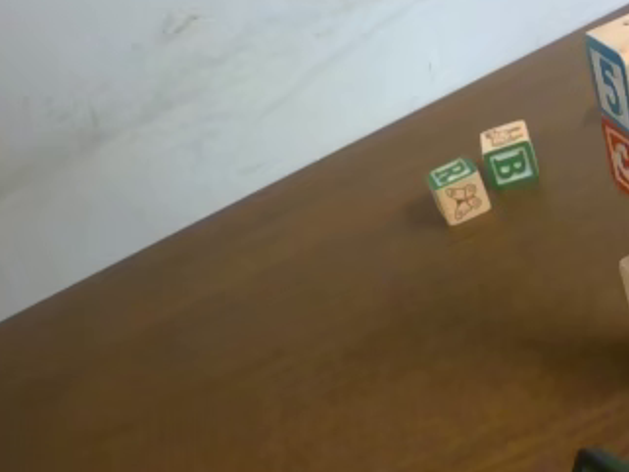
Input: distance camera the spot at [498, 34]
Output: 59.5 cm
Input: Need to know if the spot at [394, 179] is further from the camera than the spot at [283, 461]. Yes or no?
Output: Yes
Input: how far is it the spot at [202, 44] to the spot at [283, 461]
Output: 37.5 cm
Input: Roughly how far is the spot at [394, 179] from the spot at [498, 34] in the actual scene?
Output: 18.1 cm
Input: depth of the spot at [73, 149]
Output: 58.3 cm
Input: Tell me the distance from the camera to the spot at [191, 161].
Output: 60.5 cm
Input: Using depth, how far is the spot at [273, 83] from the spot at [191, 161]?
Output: 10.7 cm
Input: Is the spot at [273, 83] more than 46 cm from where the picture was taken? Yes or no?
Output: Yes
